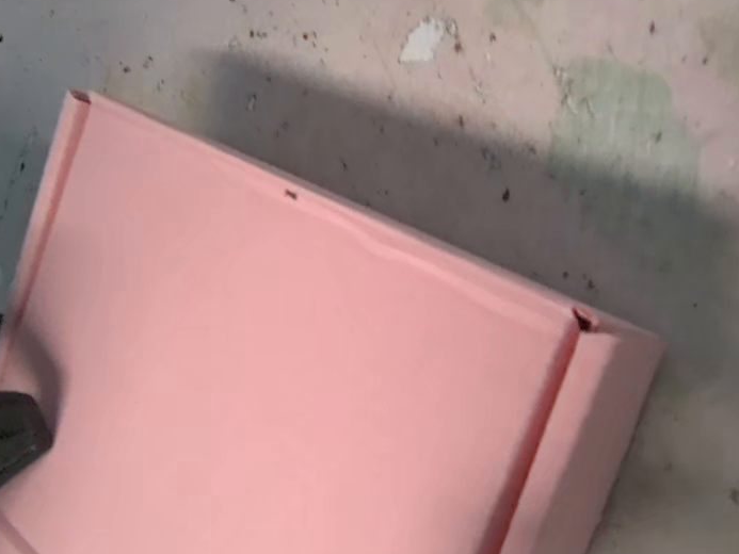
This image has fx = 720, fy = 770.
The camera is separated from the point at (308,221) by 14.8 cm.
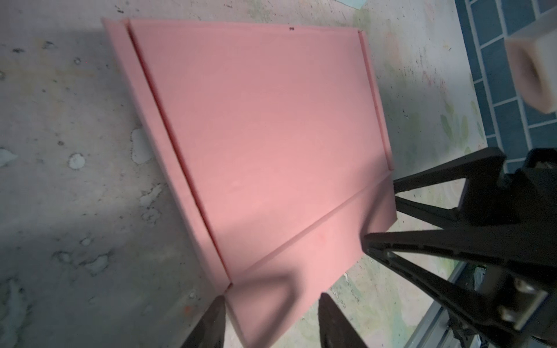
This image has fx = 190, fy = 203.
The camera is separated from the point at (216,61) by 8.9 cm.
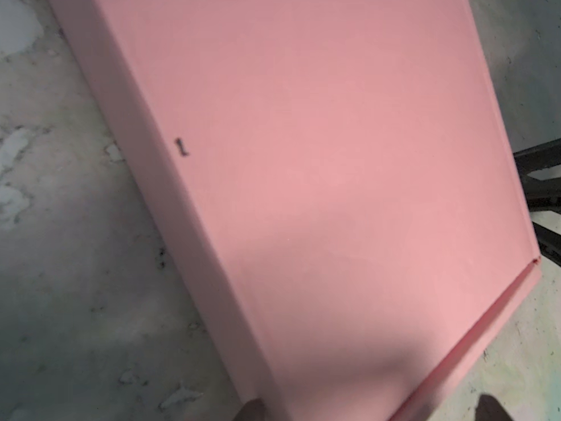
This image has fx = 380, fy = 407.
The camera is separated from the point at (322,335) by 9.0 cm.
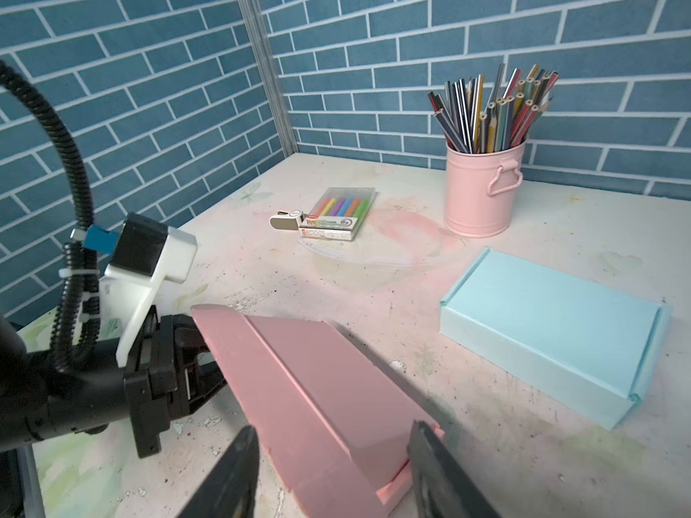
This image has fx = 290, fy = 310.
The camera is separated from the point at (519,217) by 45.5 cm.
